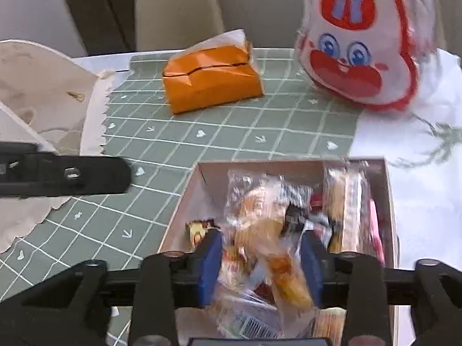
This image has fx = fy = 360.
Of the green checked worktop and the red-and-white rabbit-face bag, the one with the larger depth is the green checked worktop.
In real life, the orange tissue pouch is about 0.15 meters long.
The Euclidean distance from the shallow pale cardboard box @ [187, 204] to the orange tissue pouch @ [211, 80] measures 0.26 meters.
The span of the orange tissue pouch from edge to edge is 0.10 meters.
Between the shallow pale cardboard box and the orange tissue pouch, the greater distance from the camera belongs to the orange tissue pouch.
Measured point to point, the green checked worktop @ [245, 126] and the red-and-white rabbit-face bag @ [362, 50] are 0.20 meters apart.
